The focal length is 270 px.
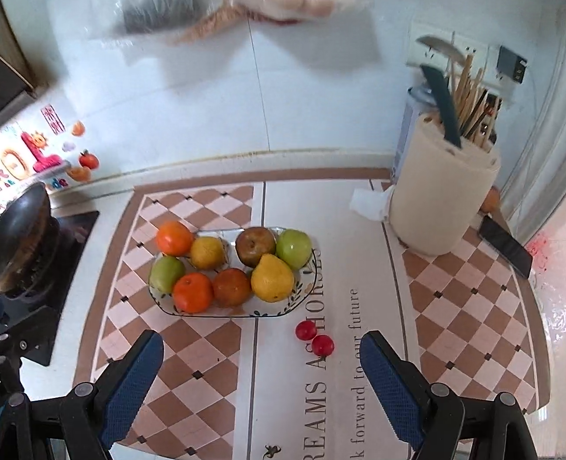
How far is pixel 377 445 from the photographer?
0.849 ft

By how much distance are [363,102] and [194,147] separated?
0.360 m

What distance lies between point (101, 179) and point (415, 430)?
0.764 meters

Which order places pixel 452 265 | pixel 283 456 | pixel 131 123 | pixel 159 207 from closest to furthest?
pixel 283 456, pixel 452 265, pixel 131 123, pixel 159 207

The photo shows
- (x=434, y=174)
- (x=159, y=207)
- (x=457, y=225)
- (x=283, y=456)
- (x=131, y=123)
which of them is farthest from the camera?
(x=159, y=207)

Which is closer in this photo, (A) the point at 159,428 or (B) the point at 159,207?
(A) the point at 159,428

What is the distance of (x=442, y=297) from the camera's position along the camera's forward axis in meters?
0.385

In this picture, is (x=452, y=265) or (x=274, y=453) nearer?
(x=274, y=453)

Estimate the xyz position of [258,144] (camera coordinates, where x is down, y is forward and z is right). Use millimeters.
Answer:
(-181, 549, -48)

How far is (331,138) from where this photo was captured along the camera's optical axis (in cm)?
53.5

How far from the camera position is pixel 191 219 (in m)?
0.522

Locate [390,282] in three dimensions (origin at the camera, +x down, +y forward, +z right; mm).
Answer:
(82, 410, 177)

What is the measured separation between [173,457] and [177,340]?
7.43 inches

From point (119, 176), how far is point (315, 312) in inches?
22.10

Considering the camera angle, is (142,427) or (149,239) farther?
(149,239)

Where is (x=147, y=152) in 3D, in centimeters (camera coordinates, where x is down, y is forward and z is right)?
(-18.4, 54.0, -30.3)

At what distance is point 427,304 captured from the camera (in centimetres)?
38.0

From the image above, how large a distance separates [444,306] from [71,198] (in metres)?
0.935

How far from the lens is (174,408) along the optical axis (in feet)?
0.997

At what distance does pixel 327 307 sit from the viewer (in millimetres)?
394

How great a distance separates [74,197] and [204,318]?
1.882 ft

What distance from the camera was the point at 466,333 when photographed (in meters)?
0.341

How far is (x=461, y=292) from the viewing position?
38.6cm
